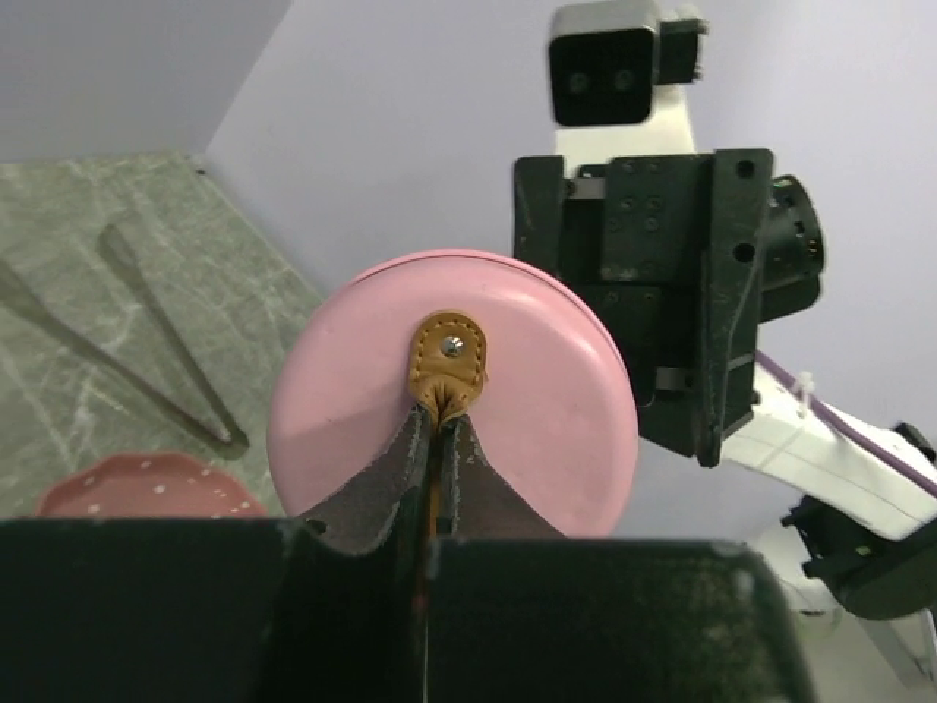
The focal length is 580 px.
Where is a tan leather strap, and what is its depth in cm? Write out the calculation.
Position in the image: (447, 350)
Endpoints: (410, 366), (483, 371)
Size in pixels = sqrt((483 - 410)^2 + (371 - 366)^2) = 73 px
Physical size: about 1.9 cm
Distance = focal length * physical size / size in pixels = 580 * 1.9 / 73 = 15.1 cm
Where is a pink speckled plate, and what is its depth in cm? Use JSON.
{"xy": [167, 484], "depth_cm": 48.0}
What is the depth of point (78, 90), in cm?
57.9
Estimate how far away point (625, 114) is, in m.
0.238
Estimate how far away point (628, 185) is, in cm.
22.7
